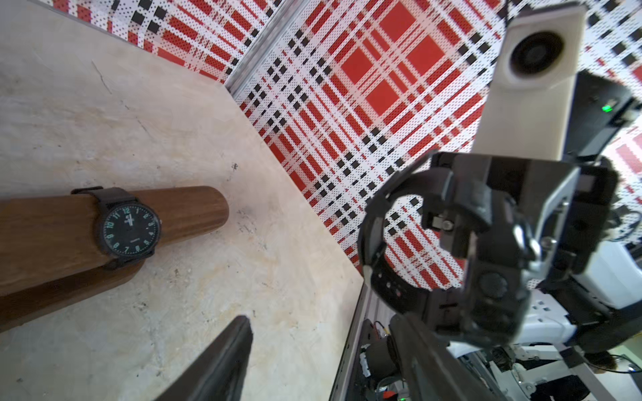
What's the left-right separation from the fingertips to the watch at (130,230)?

From here, 145 mm left.

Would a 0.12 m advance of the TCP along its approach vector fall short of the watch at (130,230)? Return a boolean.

False

